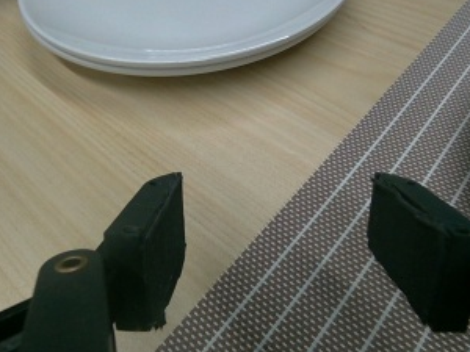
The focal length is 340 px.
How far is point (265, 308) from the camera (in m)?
0.116
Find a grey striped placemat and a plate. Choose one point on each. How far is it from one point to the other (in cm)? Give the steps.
Grey striped placemat: at (304, 302), depth ≈ 11.6 cm
Plate: at (151, 30), depth ≈ 20.2 cm
Offset across the image ≈ 15.1 cm
Depth offset = 20.2 − 11.6 = 8.6 cm
Distance = √(offset across the image² + depth offset²) = √(15.1² + 8.6²) = 17.4 cm
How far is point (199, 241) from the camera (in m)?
0.131
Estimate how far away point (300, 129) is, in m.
0.161
